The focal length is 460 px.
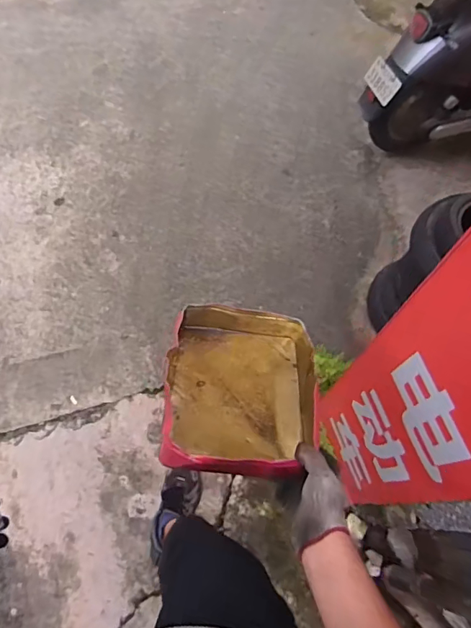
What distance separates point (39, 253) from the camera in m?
1.966

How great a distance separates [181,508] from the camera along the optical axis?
1355 mm

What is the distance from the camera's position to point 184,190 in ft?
7.087

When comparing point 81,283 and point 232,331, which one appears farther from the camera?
point 81,283

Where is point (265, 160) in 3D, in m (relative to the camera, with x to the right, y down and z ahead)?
(0.149, -0.765, 2.301)

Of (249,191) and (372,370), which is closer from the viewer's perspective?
(372,370)

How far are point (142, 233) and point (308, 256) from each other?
0.740m

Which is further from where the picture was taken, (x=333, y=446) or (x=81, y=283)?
(x=81, y=283)

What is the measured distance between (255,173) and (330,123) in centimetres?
63.5

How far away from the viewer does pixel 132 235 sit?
2007mm

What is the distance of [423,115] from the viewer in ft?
6.917

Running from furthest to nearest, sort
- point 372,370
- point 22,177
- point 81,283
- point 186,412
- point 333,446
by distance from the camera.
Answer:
point 22,177 > point 81,283 > point 333,446 > point 372,370 > point 186,412

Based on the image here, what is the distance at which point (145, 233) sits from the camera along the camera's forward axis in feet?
6.609

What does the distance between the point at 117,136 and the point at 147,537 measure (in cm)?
190.2

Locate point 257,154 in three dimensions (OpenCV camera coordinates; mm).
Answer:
(110, -801, 2312)

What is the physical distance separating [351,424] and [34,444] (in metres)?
1.024

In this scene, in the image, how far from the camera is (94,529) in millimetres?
1425

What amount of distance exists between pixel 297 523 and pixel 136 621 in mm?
1072

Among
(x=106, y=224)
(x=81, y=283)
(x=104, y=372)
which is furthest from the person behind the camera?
(x=106, y=224)

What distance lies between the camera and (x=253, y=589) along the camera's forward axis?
29.49 inches

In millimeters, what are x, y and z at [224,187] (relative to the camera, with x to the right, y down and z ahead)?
(-53, -600, 2186)

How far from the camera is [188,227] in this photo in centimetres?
203.8

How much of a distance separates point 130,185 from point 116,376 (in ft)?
3.265
